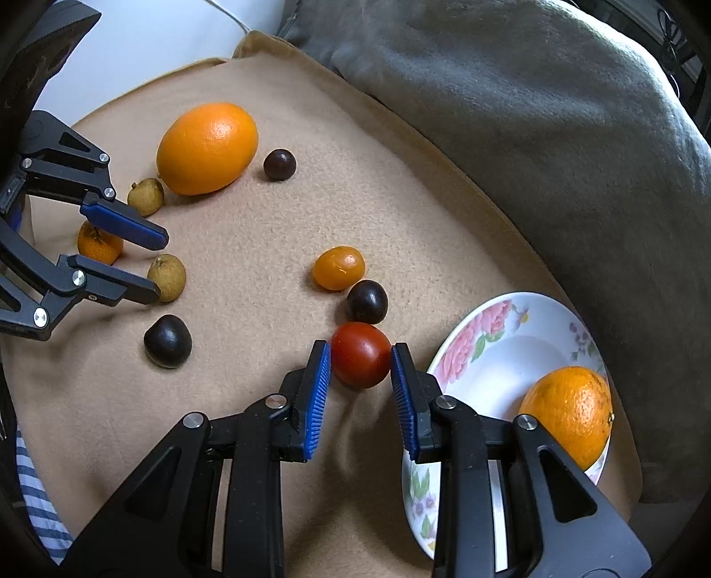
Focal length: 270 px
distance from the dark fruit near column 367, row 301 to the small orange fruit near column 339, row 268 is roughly 2.3cm
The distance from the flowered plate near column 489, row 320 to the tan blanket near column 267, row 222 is 14.6cm.
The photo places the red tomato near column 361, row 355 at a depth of 11.7cm.
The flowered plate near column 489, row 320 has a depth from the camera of 13.7cm.
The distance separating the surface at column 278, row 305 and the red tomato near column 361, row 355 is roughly 5.7cm.
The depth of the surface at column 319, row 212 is 17.7cm.
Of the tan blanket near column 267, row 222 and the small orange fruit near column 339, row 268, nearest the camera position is the small orange fruit.
